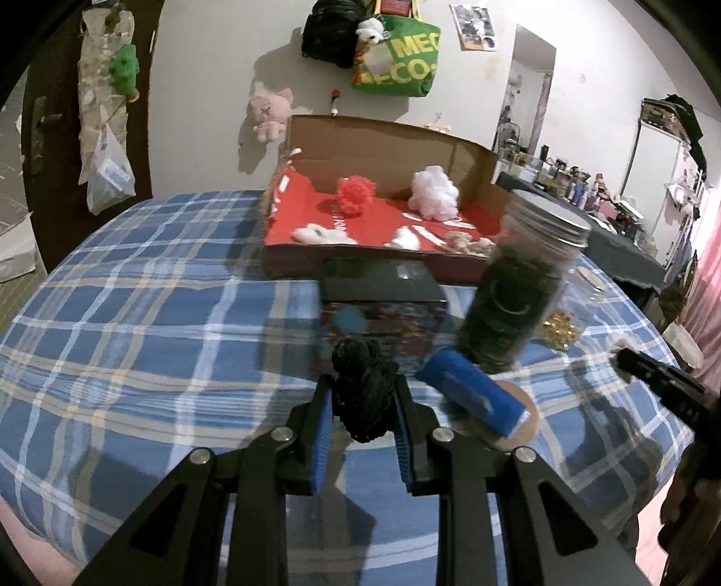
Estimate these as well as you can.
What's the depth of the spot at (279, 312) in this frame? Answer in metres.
~0.204 m
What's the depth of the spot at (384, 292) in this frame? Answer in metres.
~0.139 m
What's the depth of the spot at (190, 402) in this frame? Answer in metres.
~0.135 m
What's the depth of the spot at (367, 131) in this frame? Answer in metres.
~0.375 m
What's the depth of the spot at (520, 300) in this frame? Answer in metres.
~0.152 m
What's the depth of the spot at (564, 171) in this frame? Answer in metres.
~0.971 m
